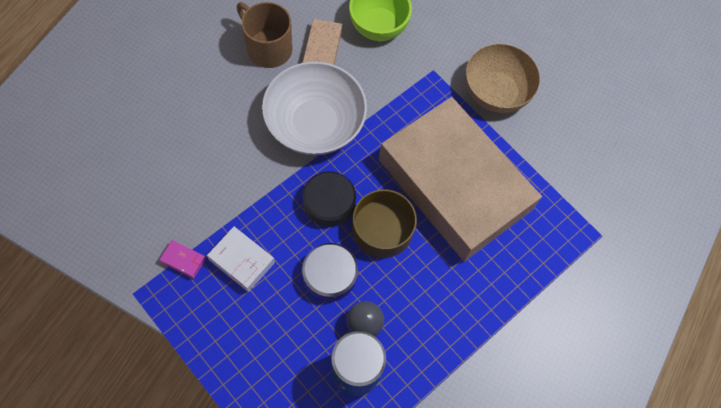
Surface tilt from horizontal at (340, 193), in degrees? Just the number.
0

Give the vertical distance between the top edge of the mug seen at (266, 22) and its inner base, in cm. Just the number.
7.4

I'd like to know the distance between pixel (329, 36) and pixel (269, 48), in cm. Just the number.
12.0

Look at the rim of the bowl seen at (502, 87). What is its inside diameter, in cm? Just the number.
12.4

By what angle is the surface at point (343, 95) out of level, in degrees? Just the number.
37

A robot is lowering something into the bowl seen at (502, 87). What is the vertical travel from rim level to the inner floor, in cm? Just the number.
4.8

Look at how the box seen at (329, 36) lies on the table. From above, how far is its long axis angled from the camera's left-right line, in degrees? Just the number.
80

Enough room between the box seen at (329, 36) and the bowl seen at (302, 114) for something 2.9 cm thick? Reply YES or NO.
NO.

